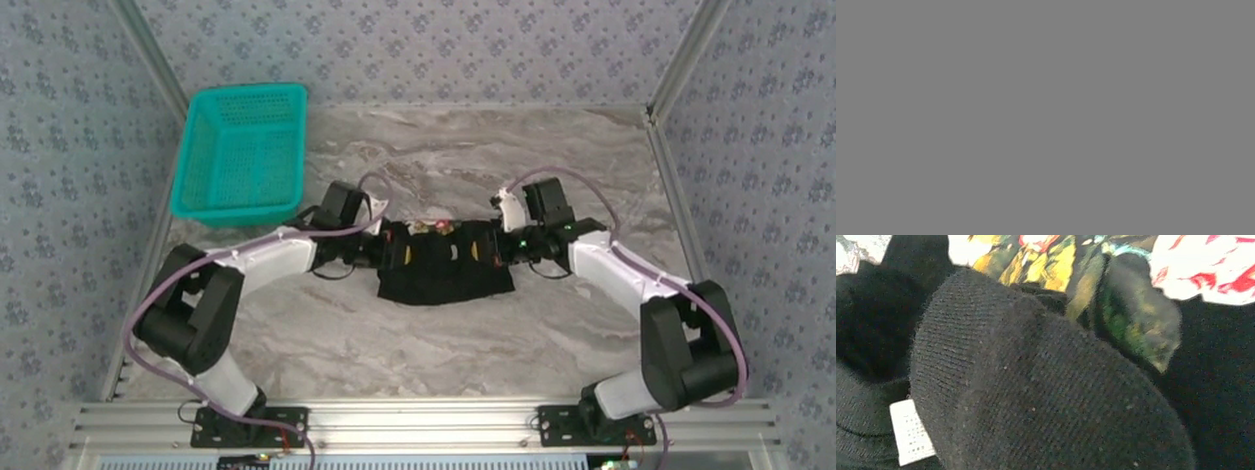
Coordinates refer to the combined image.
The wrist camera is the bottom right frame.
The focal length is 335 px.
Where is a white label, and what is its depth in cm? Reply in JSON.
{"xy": [912, 432], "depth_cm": 11.4}
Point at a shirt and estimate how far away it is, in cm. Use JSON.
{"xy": [1064, 431], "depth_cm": 5.4}
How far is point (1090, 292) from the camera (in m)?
0.14
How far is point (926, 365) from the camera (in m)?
0.08
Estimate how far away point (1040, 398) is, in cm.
5.7
